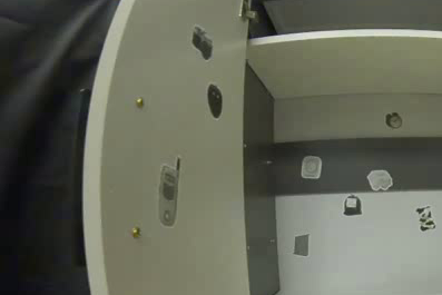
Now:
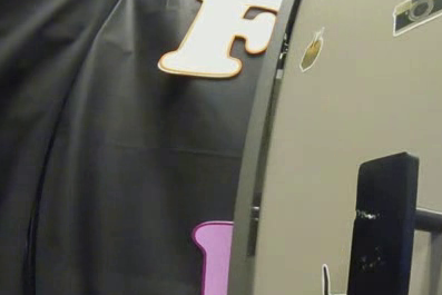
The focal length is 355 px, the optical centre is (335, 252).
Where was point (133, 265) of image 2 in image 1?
hidden
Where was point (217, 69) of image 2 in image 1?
hidden
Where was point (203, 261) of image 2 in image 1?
hidden
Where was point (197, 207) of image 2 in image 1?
hidden
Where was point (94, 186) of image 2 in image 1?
hidden
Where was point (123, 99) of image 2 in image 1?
hidden
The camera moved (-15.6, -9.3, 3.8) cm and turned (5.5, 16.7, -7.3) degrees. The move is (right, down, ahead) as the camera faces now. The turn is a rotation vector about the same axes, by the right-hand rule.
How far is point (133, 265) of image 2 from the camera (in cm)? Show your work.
Same point in image 1: hidden, so can't triangulate
Estimated depth ≈ 60.4 cm
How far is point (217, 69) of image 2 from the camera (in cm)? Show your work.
Same point in image 1: hidden, so can't triangulate
Estimated depth ≈ 62.3 cm
